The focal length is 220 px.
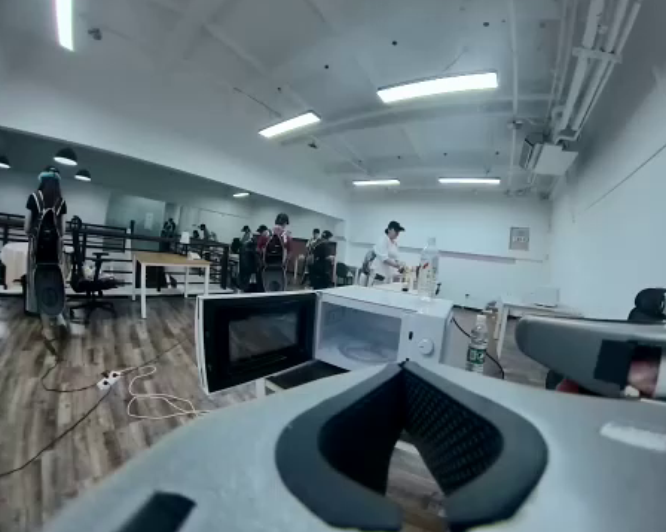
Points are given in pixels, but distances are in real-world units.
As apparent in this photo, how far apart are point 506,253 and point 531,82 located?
3851 mm

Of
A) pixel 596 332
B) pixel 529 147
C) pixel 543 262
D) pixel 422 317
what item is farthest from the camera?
pixel 543 262

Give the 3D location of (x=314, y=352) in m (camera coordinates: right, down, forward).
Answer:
(-0.073, 0.308, 0.793)

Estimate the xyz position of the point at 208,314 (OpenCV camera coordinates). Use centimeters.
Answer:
(-29.7, 11.3, 52.7)

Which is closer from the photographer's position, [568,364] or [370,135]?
[568,364]

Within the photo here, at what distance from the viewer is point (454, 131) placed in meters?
3.136

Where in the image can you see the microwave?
[379,326]

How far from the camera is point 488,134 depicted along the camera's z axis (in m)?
2.840

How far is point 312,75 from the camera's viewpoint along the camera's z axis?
289.6 cm

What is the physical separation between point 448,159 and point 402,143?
110.9cm

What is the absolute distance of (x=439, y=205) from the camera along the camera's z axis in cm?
515.2

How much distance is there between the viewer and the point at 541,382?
1.542m

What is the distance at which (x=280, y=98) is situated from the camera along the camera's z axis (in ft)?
11.726

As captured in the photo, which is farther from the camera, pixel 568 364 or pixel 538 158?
pixel 538 158

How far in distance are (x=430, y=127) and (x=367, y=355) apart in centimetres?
398.2

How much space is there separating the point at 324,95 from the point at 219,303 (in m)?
4.056

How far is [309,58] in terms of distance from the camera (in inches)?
101.47

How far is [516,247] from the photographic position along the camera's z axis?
4.115 m
